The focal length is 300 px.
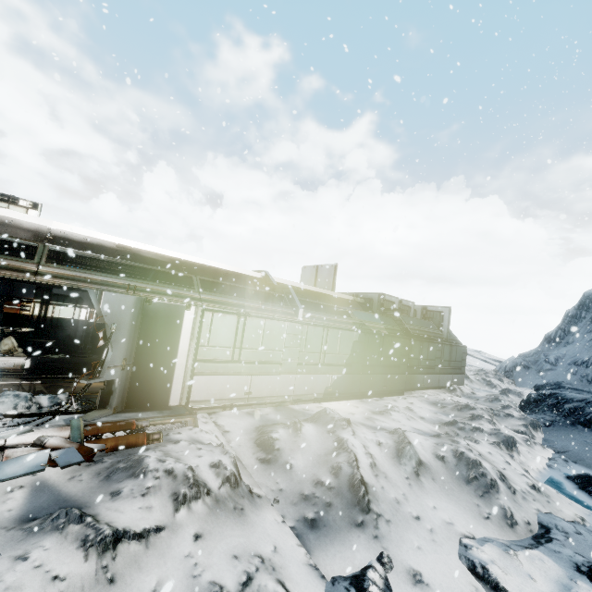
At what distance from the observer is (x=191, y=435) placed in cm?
666

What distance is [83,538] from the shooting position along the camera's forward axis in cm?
343

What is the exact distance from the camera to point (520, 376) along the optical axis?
92.2 feet

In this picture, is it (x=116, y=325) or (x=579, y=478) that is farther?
(x=579, y=478)

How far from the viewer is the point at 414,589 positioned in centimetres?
445

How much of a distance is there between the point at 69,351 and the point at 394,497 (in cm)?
1387

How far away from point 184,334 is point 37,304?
889 cm

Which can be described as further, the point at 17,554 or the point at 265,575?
the point at 265,575

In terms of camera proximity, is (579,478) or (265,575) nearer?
(265,575)

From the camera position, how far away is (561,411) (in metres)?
15.2

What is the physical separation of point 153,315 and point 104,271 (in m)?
6.62

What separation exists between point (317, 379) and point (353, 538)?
593cm

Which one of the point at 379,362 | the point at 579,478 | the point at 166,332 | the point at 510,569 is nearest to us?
the point at 510,569

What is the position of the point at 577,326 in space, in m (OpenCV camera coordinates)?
(28.49, 3.13, 29.94)

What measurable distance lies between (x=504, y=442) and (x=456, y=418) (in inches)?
82.6

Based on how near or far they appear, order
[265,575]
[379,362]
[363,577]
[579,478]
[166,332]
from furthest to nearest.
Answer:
[379,362], [579,478], [166,332], [363,577], [265,575]

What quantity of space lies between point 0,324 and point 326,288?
53.2 ft

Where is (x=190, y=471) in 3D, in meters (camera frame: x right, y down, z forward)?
(-1.70, 2.81, 4.75)

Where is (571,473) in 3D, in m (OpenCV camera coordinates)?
(9.55, 6.15, 10.27)

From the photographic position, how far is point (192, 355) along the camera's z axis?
8.12 meters

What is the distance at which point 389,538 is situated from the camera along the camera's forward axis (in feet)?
17.1

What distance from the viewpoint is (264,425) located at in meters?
7.99

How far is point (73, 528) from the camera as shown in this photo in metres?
3.49
